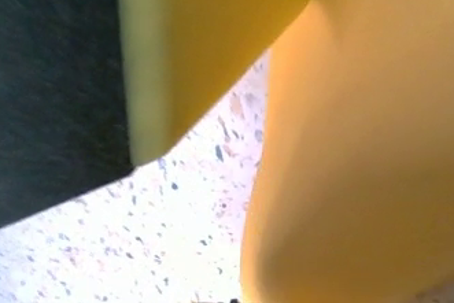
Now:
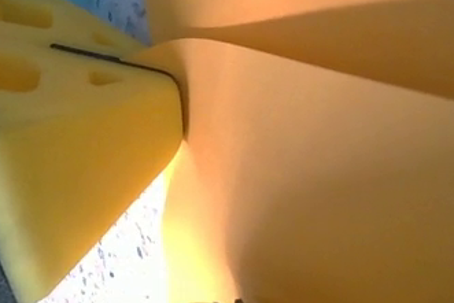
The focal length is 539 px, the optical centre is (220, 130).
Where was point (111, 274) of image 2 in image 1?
[174, 187]
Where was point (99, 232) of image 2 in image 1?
[230, 81]
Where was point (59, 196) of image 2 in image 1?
[208, 10]
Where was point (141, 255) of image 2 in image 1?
[221, 157]
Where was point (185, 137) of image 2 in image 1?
out of view
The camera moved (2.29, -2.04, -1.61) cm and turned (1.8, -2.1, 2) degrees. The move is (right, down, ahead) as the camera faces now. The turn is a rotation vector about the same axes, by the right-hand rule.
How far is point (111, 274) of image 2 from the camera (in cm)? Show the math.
In image 1: (174, 187)
Lens distortion: small
With the camera's turn undone = (174, 187) rotated by (-1.8, 2.1, -2) degrees = (196, 205)
Disparity in x = 196 − 111 = 85 px
Pixels from centre = 196 − 220 = -24 px
Depth = (focal length × move right − pixels from centre × move ahead) ÷ disparity = (539 × 2.29 − (-24) × (-1.61)) ÷ 85 = (1234.31 − 38.64) ÷ 85 = 1195.67 ÷ 85 = 14.1 cm
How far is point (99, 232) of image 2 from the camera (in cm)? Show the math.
In image 1: (230, 81)
Lens distortion: small
With the camera's turn undone = (230, 81) rotated by (-1.8, 2.1, -2) degrees = (248, 97)
Disparity in x = 248 − 99 = 149 px
Pixels from centre = 248 − 220 = 28 px
Depth = (focal length × move right − pixels from centre × move ahead) ÷ disparity = (539 × 2.29 − 28 × (-1.61)) ÷ 149 = (1234.31 − (-45.08)) ÷ 149 = 1279.39 ÷ 149 = 8.6 cm
